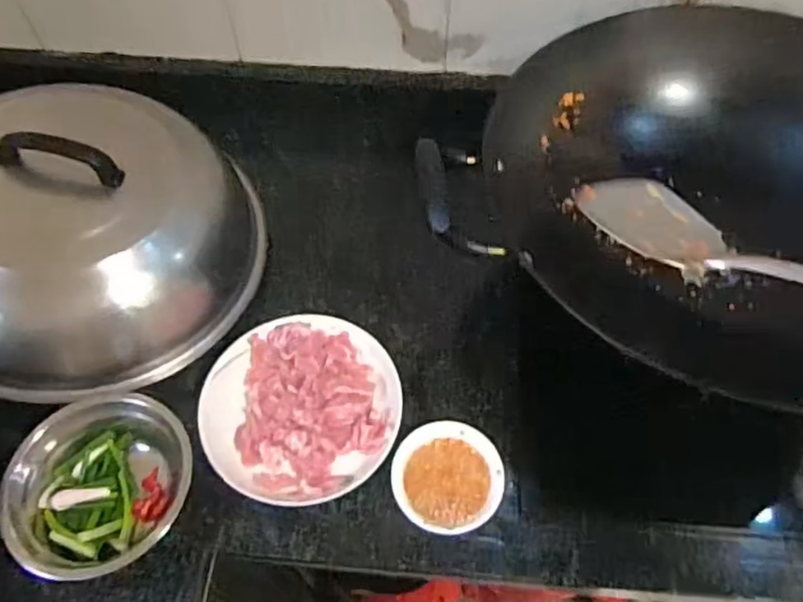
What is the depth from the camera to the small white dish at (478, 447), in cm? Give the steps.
Opposite edges: (389, 476), (505, 476)
True size across the line of sight ≈ 10.4 cm
Apparent size = 505 − 389 = 116 px
Focal length ≈ 640 px
Depth = focal length × true size ÷ apparent size = 640 × 10.4 ÷ 116 = 57.4 cm
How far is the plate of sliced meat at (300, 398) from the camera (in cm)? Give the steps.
Opposite edges: (197, 408), (403, 407)
True size across the line of sight ≈ 19.5 cm
Apparent size = √((403 − 197)² + (408 − 407)²) = 206 px
Depth = focal length × true size ÷ apparent size = 640 × 19.5 ÷ 206 = 60.6 cm
